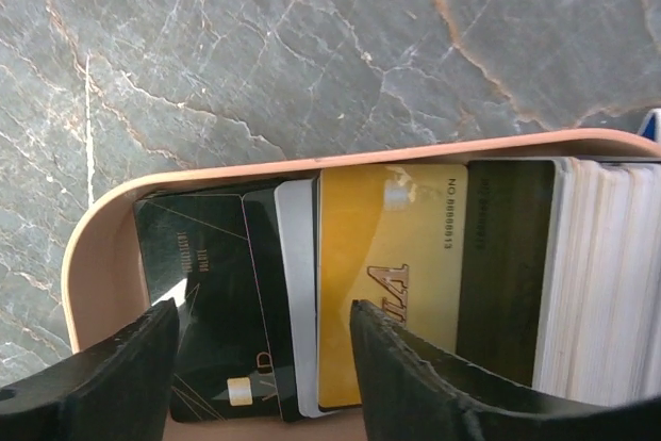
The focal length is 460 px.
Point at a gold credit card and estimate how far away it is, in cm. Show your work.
Position in the image: (391, 210)
Edges: (319, 286), (459, 286)
Apparent span = 459 - 319 = 140 px
Real span ~ 4.7 cm
Distance from the camera = focal length * real span / apparent span = 460 * 4.7 / 140 = 15.4 cm
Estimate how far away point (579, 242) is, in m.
0.113
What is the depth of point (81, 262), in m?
0.145
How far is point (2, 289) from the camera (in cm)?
19.2
